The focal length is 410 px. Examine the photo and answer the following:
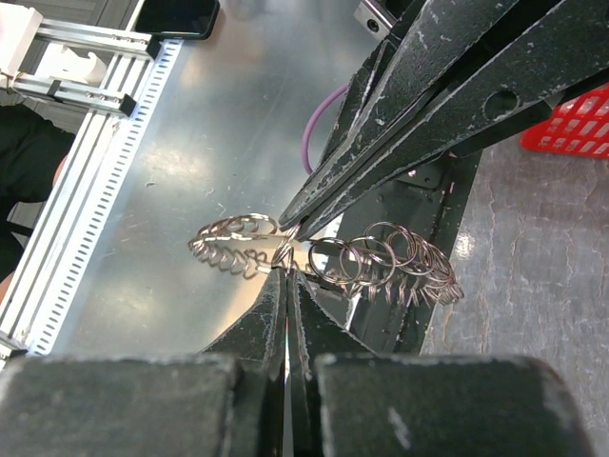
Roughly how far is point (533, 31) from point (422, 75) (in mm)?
29

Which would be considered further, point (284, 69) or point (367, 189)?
point (284, 69)

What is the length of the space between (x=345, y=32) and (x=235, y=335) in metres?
0.614

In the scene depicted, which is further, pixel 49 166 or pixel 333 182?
pixel 49 166

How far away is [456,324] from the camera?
0.489 m

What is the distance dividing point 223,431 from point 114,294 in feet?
2.072

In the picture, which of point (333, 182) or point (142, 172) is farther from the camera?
point (142, 172)

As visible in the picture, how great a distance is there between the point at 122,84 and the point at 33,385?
2.489ft

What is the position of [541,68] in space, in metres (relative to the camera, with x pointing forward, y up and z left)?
(0.108, 0.042, -0.062)

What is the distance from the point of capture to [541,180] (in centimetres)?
50.3

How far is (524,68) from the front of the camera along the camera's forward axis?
0.358 feet

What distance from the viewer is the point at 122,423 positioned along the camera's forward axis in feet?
0.099

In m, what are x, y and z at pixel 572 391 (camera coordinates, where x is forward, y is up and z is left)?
(0.447, -0.176, -0.289)

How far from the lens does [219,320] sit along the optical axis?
21.75 inches

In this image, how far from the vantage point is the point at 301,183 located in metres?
0.570

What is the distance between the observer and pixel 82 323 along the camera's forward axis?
0.599 m

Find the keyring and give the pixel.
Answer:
[393,270]

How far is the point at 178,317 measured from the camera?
0.567 meters
